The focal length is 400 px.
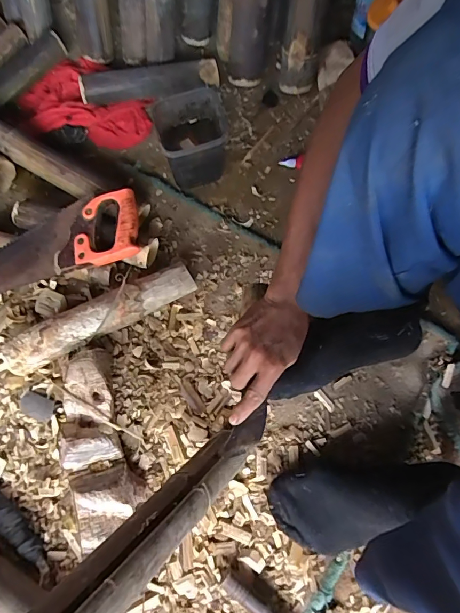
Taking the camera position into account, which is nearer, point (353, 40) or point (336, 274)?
point (336, 274)

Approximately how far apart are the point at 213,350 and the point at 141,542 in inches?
12.41

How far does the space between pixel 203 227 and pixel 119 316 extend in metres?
0.226

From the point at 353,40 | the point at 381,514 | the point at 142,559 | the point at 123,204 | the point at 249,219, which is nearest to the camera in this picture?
the point at 142,559

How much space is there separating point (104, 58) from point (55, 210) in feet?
1.232

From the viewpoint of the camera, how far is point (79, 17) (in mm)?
764

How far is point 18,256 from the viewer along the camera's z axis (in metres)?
0.650

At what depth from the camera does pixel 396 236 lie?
0.304 metres

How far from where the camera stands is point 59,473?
1.881ft

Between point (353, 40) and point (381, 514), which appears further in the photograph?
point (353, 40)

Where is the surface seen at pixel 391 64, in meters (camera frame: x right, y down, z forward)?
(0.092, -0.140, 0.242)

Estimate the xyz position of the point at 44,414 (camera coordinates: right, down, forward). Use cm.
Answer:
(-28.8, 16.8, 59.8)

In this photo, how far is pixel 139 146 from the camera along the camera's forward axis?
0.784 meters

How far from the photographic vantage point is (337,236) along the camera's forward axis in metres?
0.350

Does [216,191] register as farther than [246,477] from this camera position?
Yes

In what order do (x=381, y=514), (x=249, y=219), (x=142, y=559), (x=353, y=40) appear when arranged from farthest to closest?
(x=353, y=40) > (x=249, y=219) > (x=381, y=514) > (x=142, y=559)

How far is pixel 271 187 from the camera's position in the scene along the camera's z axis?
0.744 m

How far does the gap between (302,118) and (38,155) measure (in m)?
0.496

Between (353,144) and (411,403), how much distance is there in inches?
17.68

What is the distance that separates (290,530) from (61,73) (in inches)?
36.50

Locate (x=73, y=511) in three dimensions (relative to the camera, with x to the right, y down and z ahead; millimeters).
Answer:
(-225, 294, 555)

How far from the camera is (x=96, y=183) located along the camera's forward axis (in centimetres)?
68.4

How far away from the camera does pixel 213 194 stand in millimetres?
740
